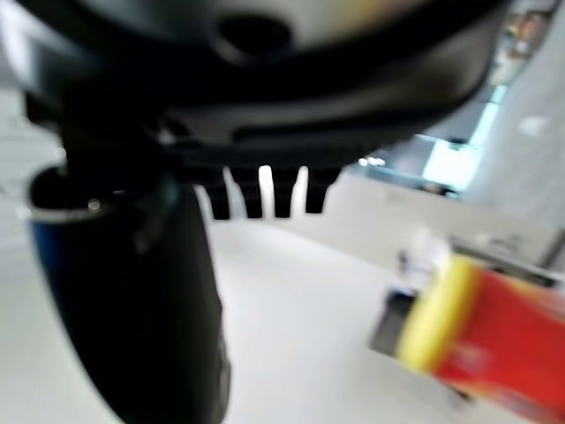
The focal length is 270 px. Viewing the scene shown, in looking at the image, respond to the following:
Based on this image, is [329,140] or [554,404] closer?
[329,140]

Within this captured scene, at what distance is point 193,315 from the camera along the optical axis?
0.064 m

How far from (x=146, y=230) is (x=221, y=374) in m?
0.048

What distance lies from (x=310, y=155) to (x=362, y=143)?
0.013m

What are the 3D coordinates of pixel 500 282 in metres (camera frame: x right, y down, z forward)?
(0.108, 0.030, 0.130)

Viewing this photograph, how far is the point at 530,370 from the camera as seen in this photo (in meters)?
0.116

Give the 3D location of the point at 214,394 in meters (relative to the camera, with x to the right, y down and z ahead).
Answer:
(-0.018, 0.046, 0.072)

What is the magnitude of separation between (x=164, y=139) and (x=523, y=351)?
164 millimetres

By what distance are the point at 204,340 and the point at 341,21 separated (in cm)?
7.2

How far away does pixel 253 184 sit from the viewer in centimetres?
13.4

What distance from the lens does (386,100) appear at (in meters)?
0.051

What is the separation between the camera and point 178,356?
6.1 cm

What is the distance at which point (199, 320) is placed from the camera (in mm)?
66

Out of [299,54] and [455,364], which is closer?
[299,54]

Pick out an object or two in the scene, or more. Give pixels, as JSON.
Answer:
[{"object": "can", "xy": [495, 340]}]

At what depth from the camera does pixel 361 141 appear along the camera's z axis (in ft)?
0.201

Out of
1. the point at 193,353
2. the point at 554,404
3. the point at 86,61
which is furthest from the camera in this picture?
the point at 554,404

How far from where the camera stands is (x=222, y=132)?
57 millimetres
